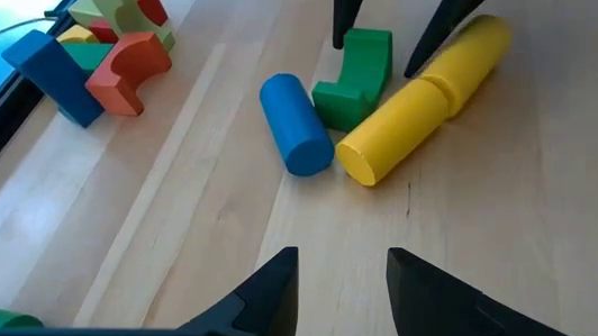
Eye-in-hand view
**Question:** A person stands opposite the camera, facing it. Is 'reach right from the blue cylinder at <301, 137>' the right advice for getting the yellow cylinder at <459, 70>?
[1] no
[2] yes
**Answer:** 1

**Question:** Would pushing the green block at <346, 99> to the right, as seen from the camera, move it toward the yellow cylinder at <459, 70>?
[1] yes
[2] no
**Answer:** 1

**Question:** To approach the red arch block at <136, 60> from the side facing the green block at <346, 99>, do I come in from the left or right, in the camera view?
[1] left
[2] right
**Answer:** 2

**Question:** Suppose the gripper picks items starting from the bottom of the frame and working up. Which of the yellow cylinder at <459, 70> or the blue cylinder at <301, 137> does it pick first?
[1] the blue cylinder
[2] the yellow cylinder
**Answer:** 1

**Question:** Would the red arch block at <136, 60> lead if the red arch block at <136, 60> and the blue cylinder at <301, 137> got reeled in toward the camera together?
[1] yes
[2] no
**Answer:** 2

